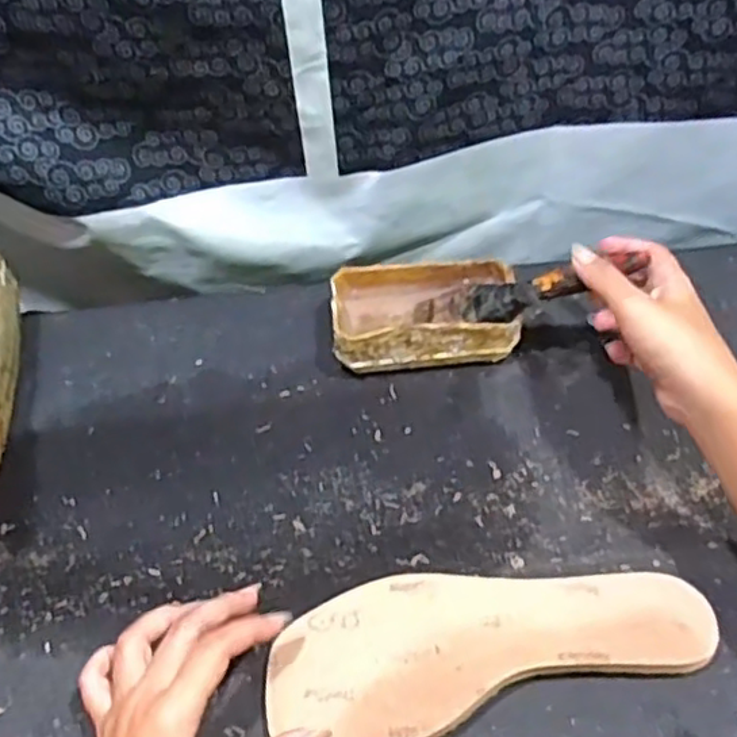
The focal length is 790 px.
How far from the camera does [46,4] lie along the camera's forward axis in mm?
585

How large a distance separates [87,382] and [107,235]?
9.28 inches

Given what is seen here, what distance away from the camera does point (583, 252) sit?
0.466 m

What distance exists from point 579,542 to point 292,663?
0.189m

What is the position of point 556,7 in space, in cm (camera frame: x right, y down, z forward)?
(15.6, -30.0, 66.7)

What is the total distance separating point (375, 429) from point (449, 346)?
0.250ft

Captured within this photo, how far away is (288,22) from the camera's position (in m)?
0.613

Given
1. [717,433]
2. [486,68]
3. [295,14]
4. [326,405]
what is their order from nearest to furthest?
[717,433] → [326,405] → [295,14] → [486,68]

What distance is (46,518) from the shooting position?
52.5 cm

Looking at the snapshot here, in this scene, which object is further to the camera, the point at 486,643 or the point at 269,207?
the point at 269,207

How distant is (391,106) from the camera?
690 mm

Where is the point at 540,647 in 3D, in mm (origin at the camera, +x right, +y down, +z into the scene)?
(91, 148, 413)

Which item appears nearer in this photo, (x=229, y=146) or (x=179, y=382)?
(x=179, y=382)

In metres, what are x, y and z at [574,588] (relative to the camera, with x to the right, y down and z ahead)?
(0.114, 0.122, 0.433)

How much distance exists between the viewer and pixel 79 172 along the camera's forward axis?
69.2 cm

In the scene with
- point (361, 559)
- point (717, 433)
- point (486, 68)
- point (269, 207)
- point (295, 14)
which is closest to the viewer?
point (717, 433)

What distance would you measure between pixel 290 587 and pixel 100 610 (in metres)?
0.113

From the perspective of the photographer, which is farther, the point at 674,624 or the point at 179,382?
the point at 179,382

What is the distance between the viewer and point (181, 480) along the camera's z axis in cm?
53.3

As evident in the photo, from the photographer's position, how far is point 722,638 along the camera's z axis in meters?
0.432

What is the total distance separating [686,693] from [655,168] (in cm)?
57.5

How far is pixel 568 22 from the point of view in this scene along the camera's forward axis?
682mm

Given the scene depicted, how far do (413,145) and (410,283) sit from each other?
222mm
